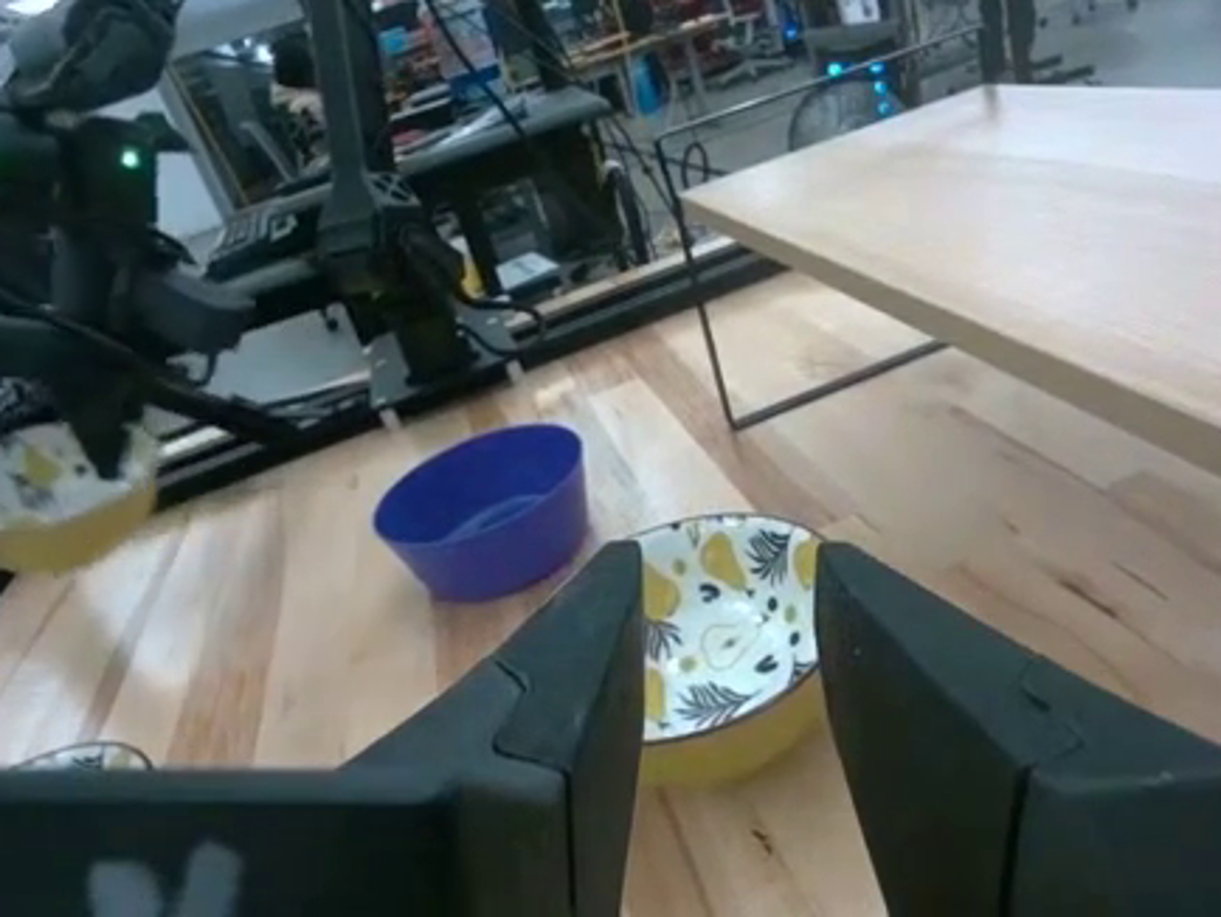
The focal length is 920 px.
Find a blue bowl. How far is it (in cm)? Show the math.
Pixel: (499, 533)
Endpoints: (404, 560), (583, 470)
Span in the image = √((583 - 404)² + (560 - 470)²) = 200 px
True span ≈ 9.9 cm
Distance = focal length × true span / span in the image = 920 × 9.9 / 200 = 45.5 cm
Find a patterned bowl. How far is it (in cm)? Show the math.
Pixel: (704, 580)
Endpoints: (725, 515), (734, 777)
Span in the image = √((734 - 725)² + (777 - 515)²) = 262 px
True span ≈ 9.9 cm
Distance = focal length × true span / span in the image = 920 × 9.9 / 262 = 34.8 cm
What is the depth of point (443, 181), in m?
1.145
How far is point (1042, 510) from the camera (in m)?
0.399
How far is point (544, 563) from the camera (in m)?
0.465
